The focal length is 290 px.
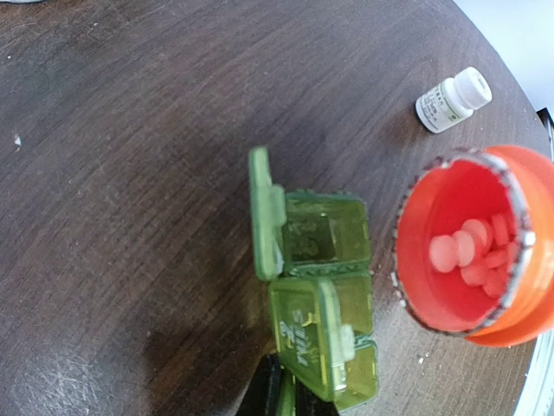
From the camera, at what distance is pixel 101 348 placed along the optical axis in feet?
0.284

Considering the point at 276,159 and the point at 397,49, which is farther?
the point at 397,49

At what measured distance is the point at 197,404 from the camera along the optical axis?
9.5cm

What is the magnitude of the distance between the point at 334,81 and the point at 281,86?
0.120 feet

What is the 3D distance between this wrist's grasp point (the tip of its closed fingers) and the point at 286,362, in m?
0.018

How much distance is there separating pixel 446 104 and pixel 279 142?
0.115m

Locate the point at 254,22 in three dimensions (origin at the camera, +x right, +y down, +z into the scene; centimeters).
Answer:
(-1.7, -11.4, 14.5)

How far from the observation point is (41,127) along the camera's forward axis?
0.299ft

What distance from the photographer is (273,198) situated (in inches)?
3.27

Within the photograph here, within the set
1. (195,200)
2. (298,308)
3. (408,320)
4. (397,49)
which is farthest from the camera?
(397,49)

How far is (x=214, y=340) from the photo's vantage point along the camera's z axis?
0.104m

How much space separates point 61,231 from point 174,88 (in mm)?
79

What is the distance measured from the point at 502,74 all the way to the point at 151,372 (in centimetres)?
50.1

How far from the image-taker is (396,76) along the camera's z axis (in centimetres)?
18.4

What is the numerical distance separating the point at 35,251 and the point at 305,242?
4.17 inches

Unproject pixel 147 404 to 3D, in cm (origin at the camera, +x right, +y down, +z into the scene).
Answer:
(-5.3, 7.2, 8.8)

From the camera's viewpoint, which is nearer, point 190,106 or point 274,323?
point 274,323

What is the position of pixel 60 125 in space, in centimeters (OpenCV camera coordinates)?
(-9.6, -3.9, 9.5)

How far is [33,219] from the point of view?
8.5 centimetres

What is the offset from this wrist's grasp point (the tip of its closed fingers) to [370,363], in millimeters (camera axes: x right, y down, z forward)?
(32, 4, 8)

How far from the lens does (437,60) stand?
22.0cm

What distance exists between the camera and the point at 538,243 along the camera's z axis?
0.038 meters

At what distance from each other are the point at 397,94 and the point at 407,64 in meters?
0.043

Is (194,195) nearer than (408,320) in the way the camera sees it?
Yes

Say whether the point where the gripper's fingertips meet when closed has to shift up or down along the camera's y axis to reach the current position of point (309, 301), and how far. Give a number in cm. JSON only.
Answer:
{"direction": "up", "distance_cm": 3.4}

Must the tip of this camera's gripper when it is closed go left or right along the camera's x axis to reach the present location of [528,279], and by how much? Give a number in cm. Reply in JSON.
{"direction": "right", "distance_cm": 4.3}

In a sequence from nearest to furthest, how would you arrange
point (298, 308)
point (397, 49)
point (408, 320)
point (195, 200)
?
point (298, 308)
point (195, 200)
point (408, 320)
point (397, 49)
